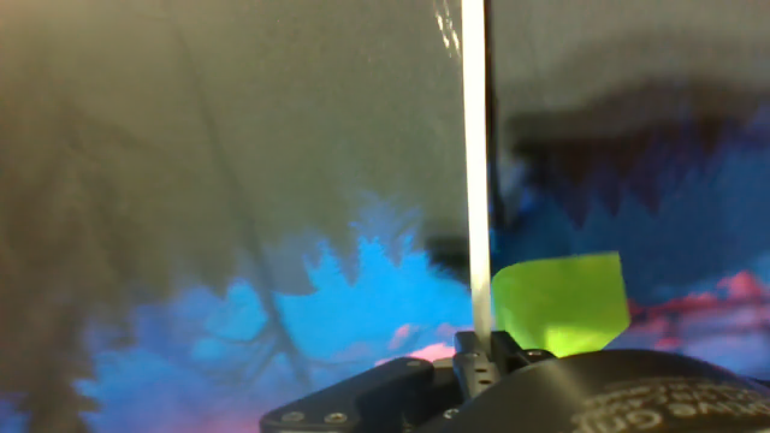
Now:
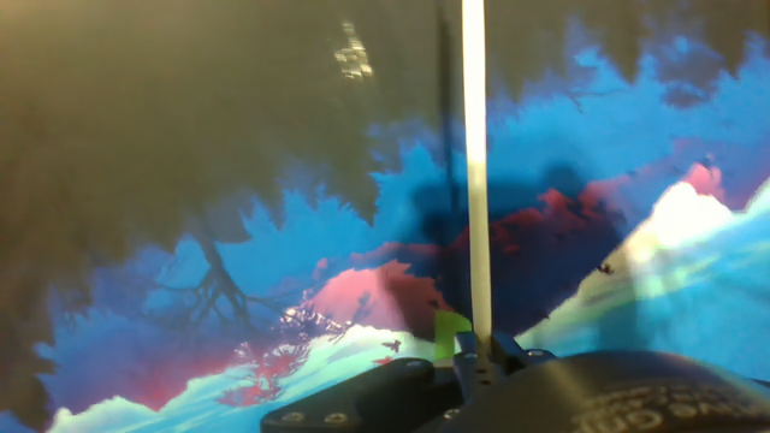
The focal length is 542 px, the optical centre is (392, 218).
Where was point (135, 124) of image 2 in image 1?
[183, 142]
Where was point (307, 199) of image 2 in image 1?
[389, 250]
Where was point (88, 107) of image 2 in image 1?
[130, 118]
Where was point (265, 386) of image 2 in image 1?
out of view
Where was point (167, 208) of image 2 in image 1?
[219, 246]
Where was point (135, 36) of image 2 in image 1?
[185, 31]
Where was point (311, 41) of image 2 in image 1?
[409, 45]
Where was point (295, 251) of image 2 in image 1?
[369, 313]
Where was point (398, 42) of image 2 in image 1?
[533, 50]
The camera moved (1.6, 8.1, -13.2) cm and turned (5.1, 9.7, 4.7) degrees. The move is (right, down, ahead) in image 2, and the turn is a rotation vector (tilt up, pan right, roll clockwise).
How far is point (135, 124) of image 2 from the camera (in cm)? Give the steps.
Match in image 1: (183, 142)
Lens distortion: small
With the camera's turn undone = (183, 142) rotated by (-5.1, -9.7, -4.7) degrees = (67, 209)
Disparity in y = 209 - 124 = 85 px
Pixels from centre = 209 - 218 = -9 px
Depth = (focal length * move down - pixels from centre * move ahead) / disparity = (542 * 8.1 - (-9) * (-13.2)) / 85 = (4390.2 - 118.8) / 85 = 4271.4 / 85 = 50.3 cm
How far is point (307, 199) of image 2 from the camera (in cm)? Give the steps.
Match in image 1: (389, 250)
Lens distortion: small
With the camera's turn undone = (389, 250) rotated by (-5.1, -9.7, -4.7) degrees = (301, 304)
Disparity in y = 304 - 199 = 105 px
Pixels from centre = 304 - 218 = 86 px
Depth = (focal length * move down - pixels from centre * move ahead) / disparity = (542 * 8.1 - 86 * (-13.2)) / 105 = (4390.2 - (-1135.2)) / 105 = 5525.4 / 105 = 52.6 cm
